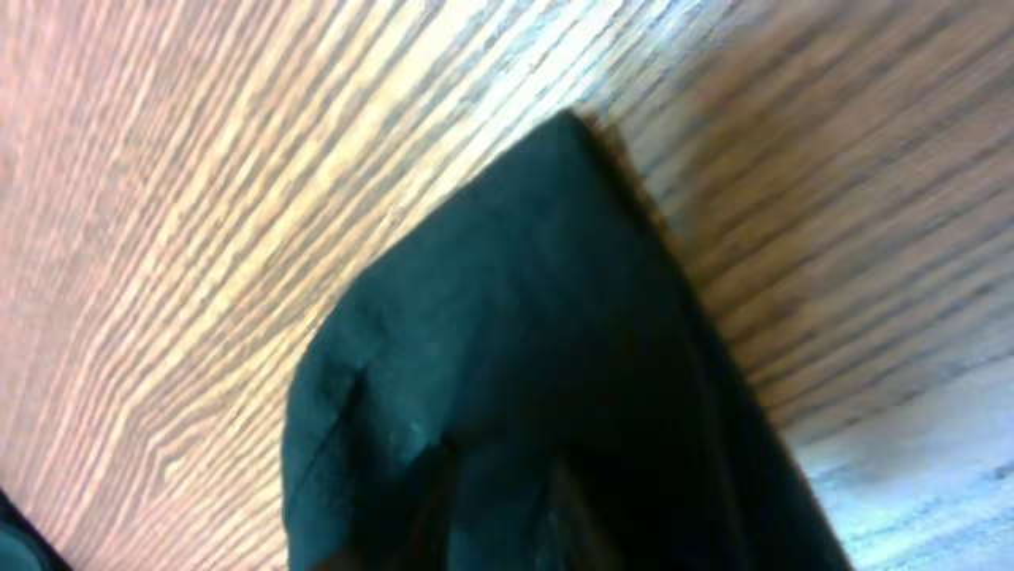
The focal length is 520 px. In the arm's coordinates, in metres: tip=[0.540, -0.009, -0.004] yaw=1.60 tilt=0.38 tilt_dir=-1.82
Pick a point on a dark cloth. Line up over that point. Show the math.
Dark cloth: at (515, 357)
Where the gripper would land: (514, 450)
Gap right in the image ≈ 0.001 m
Gap up in the image ≈ 0.021 m
Image right, in the arm's axes = (cos(yaw), sin(yaw)) = (cos(1.60), sin(1.60)) = (-0.029, 1.000)
Image up, in the arm's axes = (-sin(yaw), cos(yaw)) = (-1.000, -0.029)
Move = gap right × image right + gap up × image up = 0.001 × (-0.029, 1.000) + 0.021 × (-1.000, -0.029) = (-0.021, 0.000) m
Target = tip + move = (0.540, -0.009) + (-0.021, 0.000) = (0.519, -0.009) m
Distance to move = √((-0.021)² + 0.000²) = 0.021 m
Lined up to begin with (within 0.02 m)? 0.021 ≥ 0.02, so no
